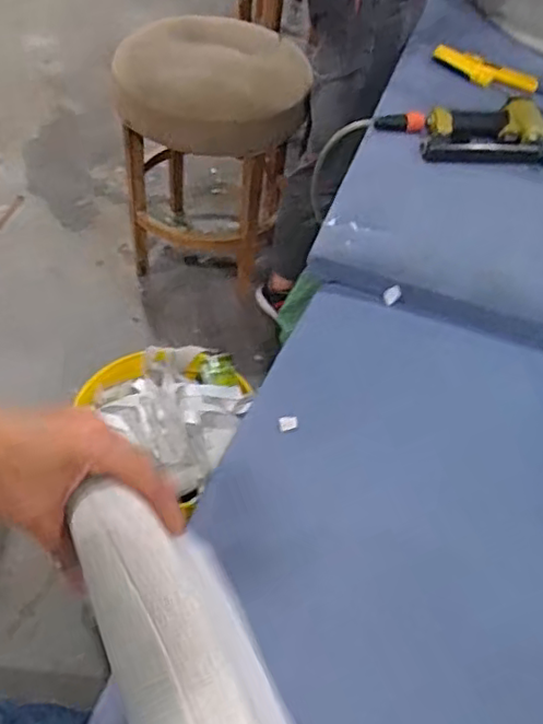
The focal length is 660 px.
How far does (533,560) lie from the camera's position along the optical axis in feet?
1.97

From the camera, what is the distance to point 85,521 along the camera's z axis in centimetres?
37.6

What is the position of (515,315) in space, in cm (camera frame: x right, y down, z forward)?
(29.2, -5.6, 79.1)

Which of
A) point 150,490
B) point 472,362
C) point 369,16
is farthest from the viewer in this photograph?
point 369,16

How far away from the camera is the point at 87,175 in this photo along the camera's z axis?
206.1 centimetres

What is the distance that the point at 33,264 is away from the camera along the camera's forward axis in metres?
1.91

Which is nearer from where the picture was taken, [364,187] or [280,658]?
[280,658]

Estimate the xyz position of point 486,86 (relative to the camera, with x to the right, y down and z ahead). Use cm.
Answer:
(35.6, -45.5, 108.8)

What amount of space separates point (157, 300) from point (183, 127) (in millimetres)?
562

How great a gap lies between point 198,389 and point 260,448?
0.46 metres

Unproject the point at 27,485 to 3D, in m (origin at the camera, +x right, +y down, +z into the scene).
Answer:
(-0.137, 0.069, 0.372)

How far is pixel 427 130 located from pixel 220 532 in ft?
2.22

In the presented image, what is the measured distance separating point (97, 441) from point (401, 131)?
76.8cm

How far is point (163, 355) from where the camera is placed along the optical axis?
4.018 ft

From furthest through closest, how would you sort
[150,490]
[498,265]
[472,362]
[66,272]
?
[66,272], [498,265], [472,362], [150,490]

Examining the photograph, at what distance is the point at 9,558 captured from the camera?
1365 millimetres

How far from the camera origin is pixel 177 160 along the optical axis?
7.043 ft

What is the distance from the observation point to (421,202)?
2.938ft

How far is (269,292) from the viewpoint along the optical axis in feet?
5.55

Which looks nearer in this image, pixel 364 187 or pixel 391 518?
pixel 391 518

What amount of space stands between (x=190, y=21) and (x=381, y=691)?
1.51 m

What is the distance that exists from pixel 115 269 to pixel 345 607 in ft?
4.91

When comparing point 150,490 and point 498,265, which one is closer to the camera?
point 150,490
